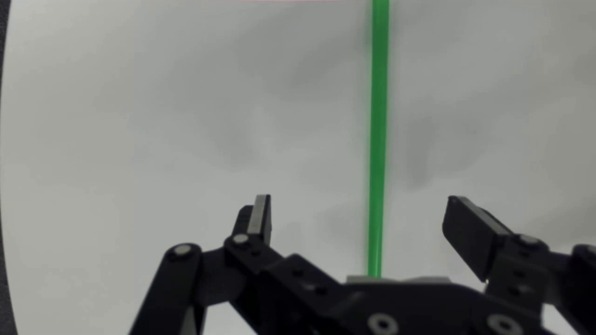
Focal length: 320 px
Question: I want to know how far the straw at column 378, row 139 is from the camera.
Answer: approximately 17.2 centimeters

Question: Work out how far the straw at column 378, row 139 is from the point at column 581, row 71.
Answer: approximately 9.8 centimeters

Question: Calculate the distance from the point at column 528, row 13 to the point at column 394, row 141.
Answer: approximately 8.3 centimeters

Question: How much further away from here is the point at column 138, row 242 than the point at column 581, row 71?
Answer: approximately 5.5 centimeters

